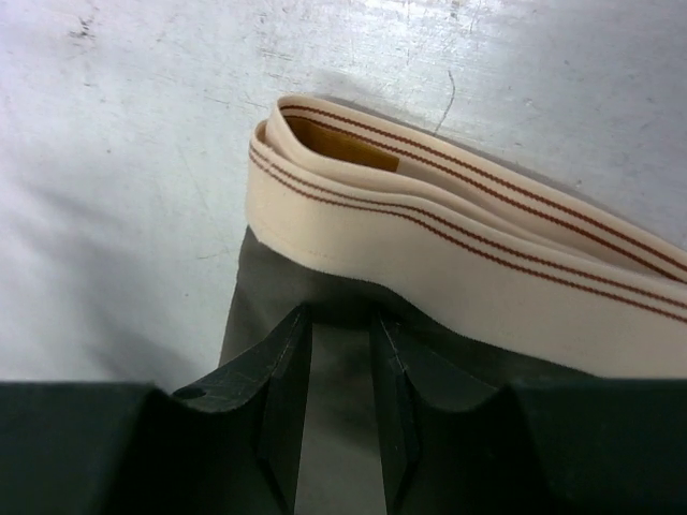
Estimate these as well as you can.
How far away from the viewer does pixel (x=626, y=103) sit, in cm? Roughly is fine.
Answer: 10 cm
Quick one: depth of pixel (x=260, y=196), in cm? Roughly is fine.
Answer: 14 cm
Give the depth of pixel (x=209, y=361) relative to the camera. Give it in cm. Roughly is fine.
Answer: 21 cm
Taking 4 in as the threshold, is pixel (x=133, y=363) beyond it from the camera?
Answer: Yes
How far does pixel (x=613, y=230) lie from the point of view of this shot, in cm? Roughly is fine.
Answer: 11 cm
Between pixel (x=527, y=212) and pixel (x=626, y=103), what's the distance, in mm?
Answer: 33 mm
